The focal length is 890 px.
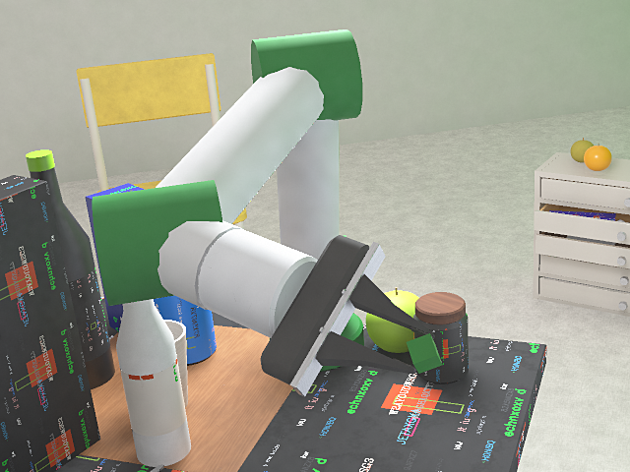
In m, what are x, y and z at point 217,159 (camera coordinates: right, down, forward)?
(-0.087, -0.068, 0.798)

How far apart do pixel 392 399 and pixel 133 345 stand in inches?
12.53

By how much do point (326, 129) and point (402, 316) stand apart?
357 millimetres

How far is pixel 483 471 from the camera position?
91.7cm

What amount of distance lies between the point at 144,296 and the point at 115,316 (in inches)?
21.01

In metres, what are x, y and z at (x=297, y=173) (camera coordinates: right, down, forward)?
(-0.019, -0.069, 0.994)

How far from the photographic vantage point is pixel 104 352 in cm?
113.5

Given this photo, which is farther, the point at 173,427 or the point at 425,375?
the point at 425,375

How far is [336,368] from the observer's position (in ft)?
3.696

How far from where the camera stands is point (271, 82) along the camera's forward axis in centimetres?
88.9

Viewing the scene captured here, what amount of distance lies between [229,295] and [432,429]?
399 millimetres

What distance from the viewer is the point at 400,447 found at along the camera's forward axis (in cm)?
96.6

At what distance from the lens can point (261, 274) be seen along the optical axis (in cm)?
67.7

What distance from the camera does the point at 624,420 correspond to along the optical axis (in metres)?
2.273

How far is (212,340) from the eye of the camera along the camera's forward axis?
46.31 inches

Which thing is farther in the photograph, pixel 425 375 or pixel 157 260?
pixel 425 375
